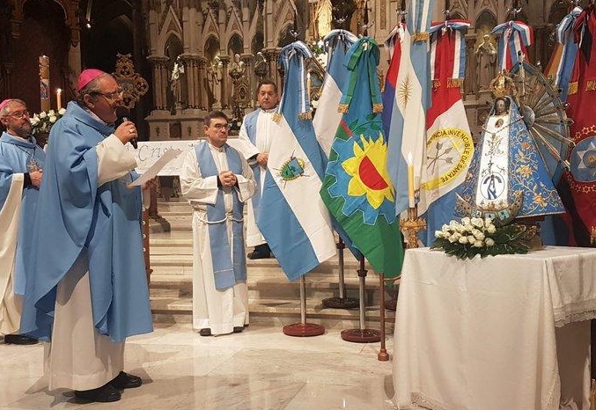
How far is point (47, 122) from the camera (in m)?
5.672
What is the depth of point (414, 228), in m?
3.273
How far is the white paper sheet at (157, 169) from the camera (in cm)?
347.5
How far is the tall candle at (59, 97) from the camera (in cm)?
559.4
